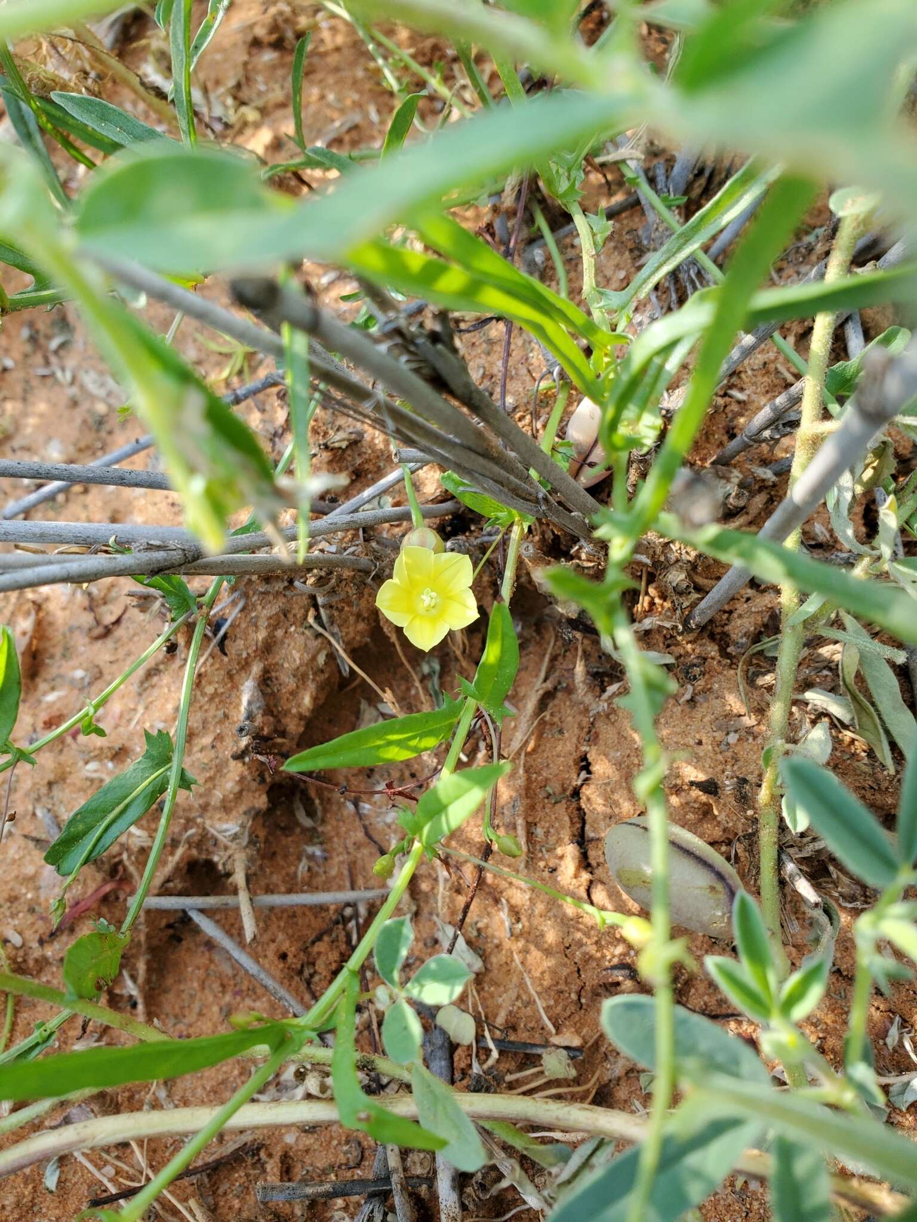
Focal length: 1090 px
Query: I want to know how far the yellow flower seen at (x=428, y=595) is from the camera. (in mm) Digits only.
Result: 235
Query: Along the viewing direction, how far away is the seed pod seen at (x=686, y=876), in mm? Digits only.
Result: 202
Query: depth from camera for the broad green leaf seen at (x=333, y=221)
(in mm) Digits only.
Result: 99
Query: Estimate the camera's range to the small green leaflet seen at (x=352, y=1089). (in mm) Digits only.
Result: 166
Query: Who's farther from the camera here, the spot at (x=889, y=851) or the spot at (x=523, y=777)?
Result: spot at (x=523, y=777)
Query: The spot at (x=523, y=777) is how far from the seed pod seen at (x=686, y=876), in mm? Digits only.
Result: 63
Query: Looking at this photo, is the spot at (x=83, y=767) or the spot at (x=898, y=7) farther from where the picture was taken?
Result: spot at (x=83, y=767)
